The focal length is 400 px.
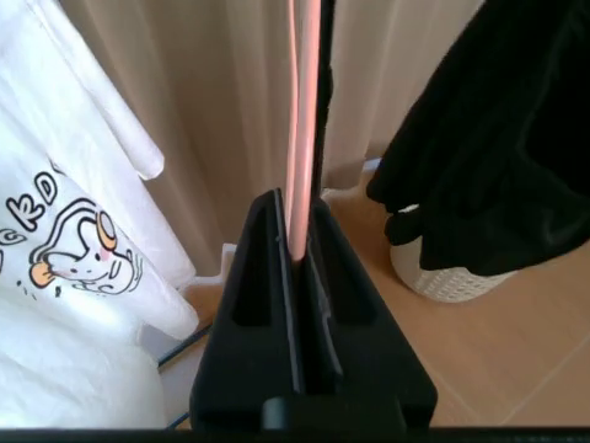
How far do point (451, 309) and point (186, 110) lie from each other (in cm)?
92.9

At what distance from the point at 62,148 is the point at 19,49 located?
0.111 metres

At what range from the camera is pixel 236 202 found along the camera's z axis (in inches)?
43.70

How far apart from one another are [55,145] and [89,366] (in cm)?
29.0

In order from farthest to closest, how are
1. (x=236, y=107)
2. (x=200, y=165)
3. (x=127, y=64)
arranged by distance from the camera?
(x=200, y=165) > (x=236, y=107) > (x=127, y=64)

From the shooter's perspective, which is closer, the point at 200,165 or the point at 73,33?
the point at 73,33

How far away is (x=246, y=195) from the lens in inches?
42.44

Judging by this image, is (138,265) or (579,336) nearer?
(138,265)

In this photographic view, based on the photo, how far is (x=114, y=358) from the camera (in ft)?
1.972

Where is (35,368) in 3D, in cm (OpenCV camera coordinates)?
(-27.9, 15.9, 40.9)

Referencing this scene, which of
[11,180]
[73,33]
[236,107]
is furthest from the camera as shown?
[236,107]

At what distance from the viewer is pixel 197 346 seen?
3.787 feet

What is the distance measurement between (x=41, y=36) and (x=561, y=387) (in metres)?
1.342

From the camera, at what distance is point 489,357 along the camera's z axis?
1146 millimetres

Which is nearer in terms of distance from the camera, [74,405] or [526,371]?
[74,405]

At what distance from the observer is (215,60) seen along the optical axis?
0.690 metres

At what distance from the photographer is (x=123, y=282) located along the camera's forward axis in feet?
1.838

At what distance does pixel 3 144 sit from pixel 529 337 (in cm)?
129.6

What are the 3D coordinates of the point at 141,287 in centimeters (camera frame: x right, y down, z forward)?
(-23.7, 10.2, 60.8)

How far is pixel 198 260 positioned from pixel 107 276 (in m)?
0.584

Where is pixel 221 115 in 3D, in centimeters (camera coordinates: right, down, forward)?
(-14.8, -21.6, 81.0)

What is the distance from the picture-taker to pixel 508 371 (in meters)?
1.129

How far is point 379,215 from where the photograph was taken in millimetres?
1399
